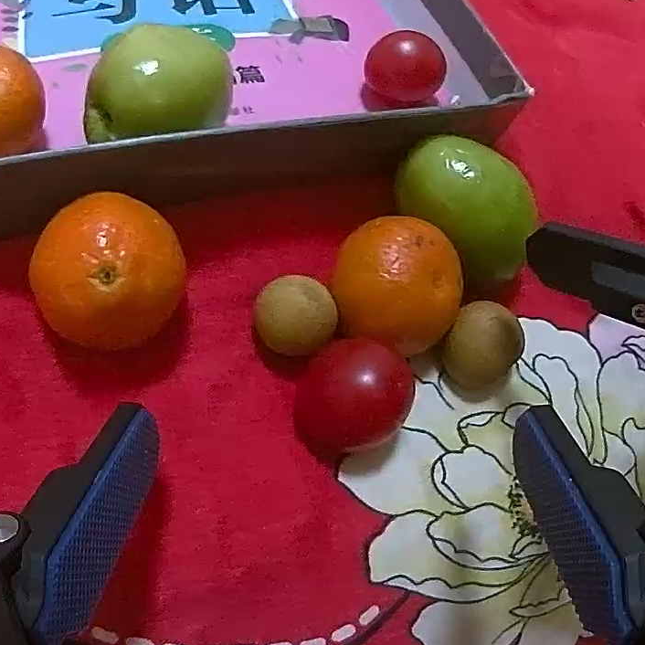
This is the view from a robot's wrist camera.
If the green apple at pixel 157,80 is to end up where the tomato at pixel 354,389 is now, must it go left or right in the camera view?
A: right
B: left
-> A
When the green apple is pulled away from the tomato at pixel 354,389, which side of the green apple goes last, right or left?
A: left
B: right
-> B
